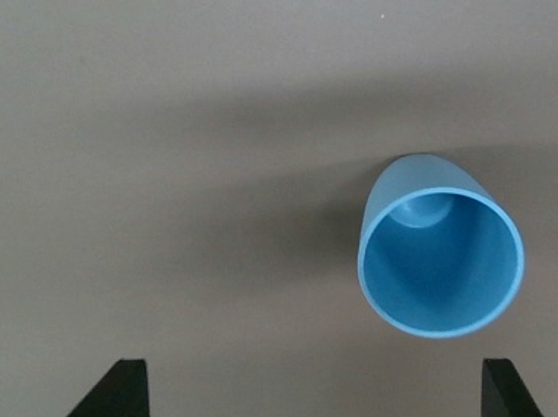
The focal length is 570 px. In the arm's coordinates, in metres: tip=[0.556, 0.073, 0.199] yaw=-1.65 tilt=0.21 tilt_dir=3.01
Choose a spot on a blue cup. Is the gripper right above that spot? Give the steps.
Blue cup: at (440, 257)
Going straight down, the gripper lands at: (338, 160)
Offset right in the image ≈ 0.061 m
Offset up in the image ≈ -0.054 m
Image right, in the arm's axes = (cos(yaw), sin(yaw)) = (cos(-1.65), sin(-1.65)) = (-0.079, -0.997)
Image up, in the arm's axes = (-sin(yaw), cos(yaw)) = (0.997, -0.079)
Move = offset right × image right + offset up × image up = 0.061 × (-0.079, -0.997) + (-0.054) × (0.997, -0.079) = (-0.059, -0.057) m
New position = tip + move = (0.556, 0.073) + (-0.059, -0.057) = (0.497, 0.016) m
Length of the move = √((-0.059)² + (-0.057)²) = 0.082 m
Lined up (within 0.02 m)? 0.082 ≥ 0.02, so no
